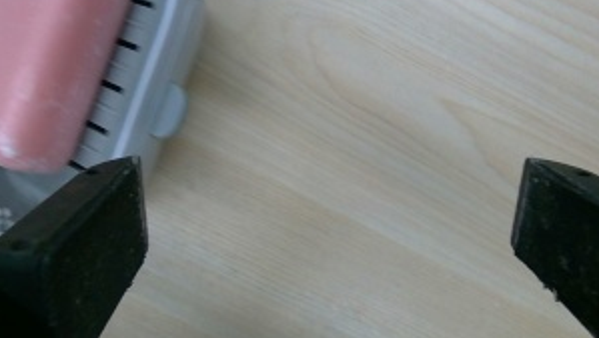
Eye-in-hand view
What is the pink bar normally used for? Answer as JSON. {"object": "pink bar", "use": "washing hands or body"}
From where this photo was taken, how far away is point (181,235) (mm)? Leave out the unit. 207
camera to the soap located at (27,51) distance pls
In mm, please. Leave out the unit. 137
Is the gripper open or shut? The gripper is open, with its two fingers wide apart.
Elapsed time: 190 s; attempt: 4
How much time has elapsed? The elapsed time is 190 s.
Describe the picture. A pink bar of what looks like soap rests on a grey slotted dish at the upper left of a light wood-grain surface, with two dark gripper fingers at the sides.
